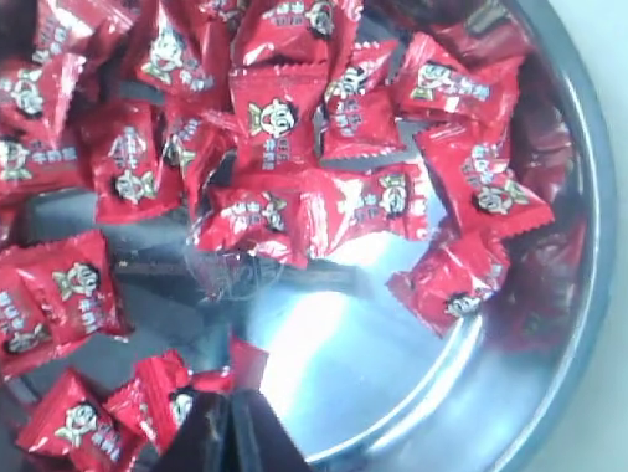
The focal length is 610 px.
If the camera swivels sideways, in which direction, right or left, does the red candy at column 448, row 286 get centred before it is lost? right
If this photo were flipped top-to-bottom, on which side would the steel bowl at column 412, row 421 appear, left or right? right
Which of the image's two halves, right or left, should you print if you want the red candy at column 448, row 286 in the print? right
